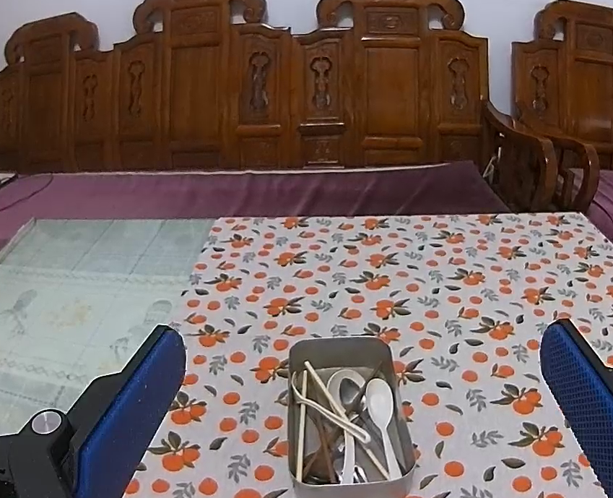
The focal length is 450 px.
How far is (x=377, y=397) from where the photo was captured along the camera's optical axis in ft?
1.644

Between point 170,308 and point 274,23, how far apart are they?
3.859 ft

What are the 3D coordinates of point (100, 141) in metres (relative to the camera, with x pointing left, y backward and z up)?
(0.828, -1.594, 0.401)

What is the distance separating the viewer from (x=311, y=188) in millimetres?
1376

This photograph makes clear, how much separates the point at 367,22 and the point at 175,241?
103.4 centimetres

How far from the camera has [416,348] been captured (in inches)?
23.44

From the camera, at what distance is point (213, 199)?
1.332m

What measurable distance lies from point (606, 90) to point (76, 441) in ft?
6.116

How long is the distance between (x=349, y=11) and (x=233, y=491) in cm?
147.8

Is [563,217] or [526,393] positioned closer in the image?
[526,393]

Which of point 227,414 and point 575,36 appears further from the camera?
point 575,36

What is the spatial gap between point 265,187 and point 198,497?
108.1 centimetres

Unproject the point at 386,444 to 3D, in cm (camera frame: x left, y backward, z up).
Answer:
(-8.3, -45.5, -21.8)

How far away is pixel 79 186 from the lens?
148.1cm

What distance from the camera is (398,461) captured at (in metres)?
0.441

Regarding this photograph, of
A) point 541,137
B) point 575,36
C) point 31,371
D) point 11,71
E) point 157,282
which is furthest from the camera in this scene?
point 11,71

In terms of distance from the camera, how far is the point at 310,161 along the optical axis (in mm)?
1539

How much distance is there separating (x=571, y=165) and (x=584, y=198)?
152mm

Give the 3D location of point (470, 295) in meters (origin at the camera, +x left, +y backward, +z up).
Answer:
(-0.263, -0.685, -0.080)

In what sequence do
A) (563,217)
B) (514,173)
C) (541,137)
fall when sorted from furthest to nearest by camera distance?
1. (514,173)
2. (541,137)
3. (563,217)

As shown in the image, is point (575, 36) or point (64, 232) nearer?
point (64, 232)

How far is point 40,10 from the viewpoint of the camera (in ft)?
4.808

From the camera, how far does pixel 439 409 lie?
49.9cm
